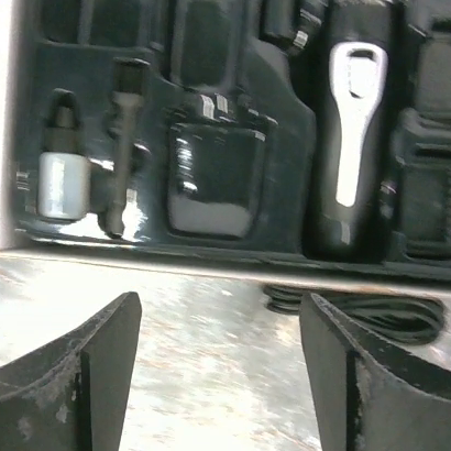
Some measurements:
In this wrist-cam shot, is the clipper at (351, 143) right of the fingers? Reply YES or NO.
YES
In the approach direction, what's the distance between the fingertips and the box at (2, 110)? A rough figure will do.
About 0.10 m along the axis.
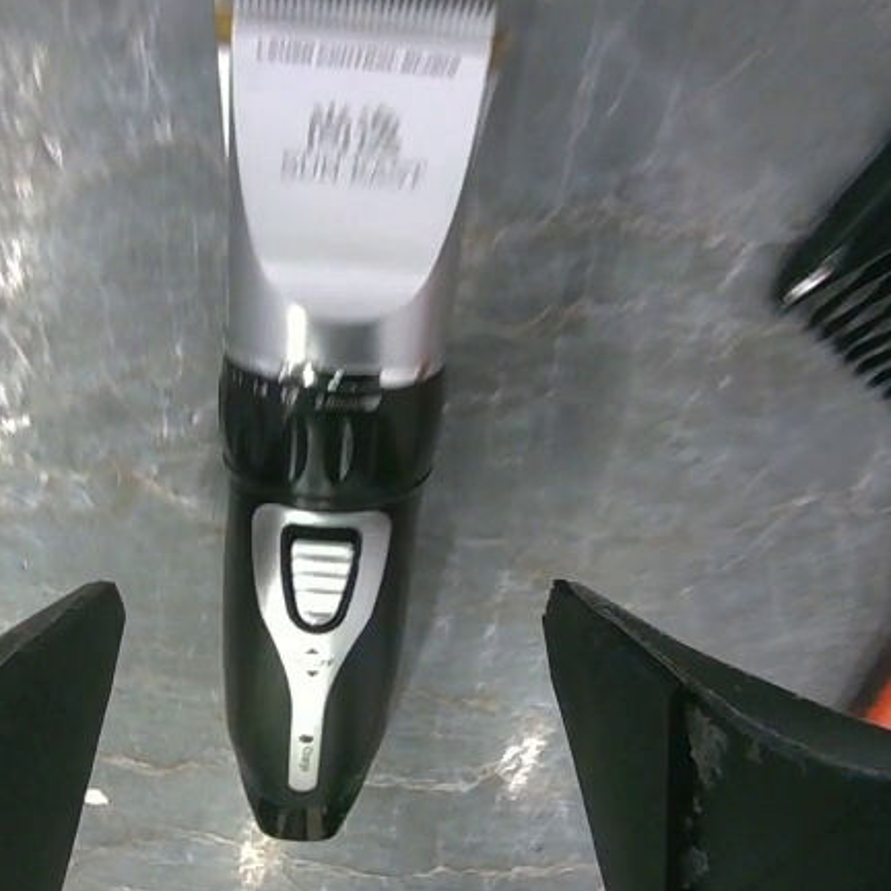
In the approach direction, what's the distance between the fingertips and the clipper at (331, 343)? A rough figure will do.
About 0.02 m along the axis.
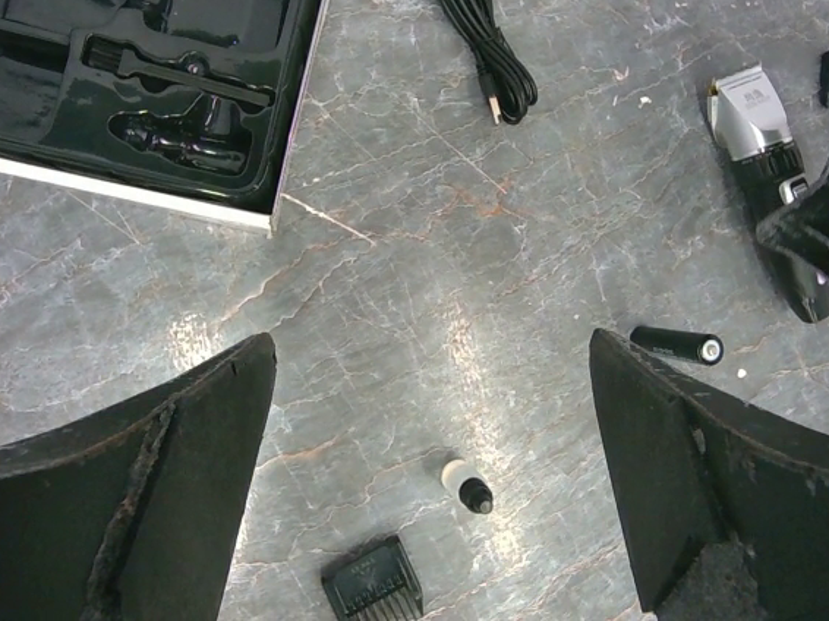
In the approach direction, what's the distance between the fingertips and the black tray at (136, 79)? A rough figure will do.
About 0.15 m along the axis.
